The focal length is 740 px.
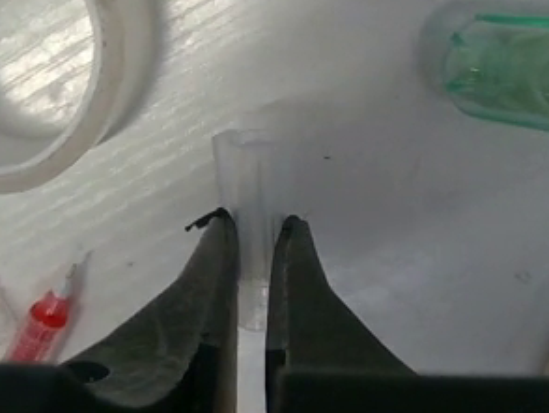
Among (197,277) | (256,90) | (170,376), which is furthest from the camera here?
(256,90)

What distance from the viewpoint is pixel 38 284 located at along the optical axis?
17.3cm

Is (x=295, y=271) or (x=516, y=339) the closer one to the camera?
(x=295, y=271)

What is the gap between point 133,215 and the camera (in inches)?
6.48

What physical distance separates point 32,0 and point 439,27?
0.274ft

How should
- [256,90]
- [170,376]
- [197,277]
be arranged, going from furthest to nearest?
1. [256,90]
2. [197,277]
3. [170,376]

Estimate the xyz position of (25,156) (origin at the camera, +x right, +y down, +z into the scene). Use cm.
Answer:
(-5.0, -1.0, 14.8)

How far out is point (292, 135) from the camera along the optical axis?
15.5cm

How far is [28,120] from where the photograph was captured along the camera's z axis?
15.8 cm

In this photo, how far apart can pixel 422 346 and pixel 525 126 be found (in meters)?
0.058

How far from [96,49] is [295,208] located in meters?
0.055

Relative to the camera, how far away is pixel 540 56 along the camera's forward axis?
13.5cm

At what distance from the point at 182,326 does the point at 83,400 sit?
5.1cm

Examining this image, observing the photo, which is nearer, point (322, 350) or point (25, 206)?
point (322, 350)

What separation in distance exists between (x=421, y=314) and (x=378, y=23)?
0.217 ft

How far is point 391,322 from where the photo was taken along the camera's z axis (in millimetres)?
169

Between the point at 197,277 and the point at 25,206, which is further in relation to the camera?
the point at 25,206

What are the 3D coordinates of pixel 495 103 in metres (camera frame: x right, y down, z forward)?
(0.043, -0.020, 0.140)

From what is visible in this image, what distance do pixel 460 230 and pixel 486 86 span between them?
0.115ft

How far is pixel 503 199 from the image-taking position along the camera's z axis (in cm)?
15.6

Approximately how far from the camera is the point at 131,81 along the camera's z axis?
0.483ft

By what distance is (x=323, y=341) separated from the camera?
0.287 ft

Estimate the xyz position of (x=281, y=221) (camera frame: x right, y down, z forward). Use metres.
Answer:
(0.001, 0.003, 0.161)
